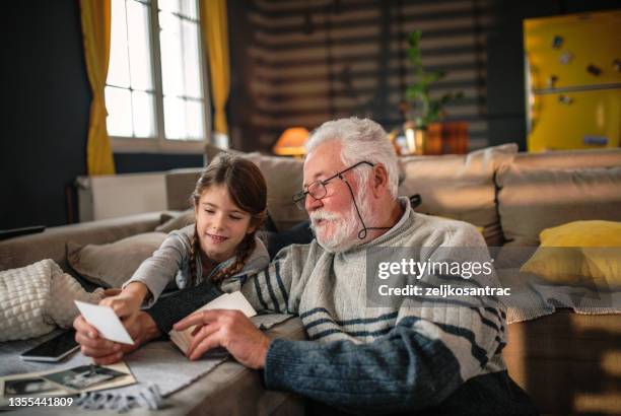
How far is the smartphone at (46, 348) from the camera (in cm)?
134.1
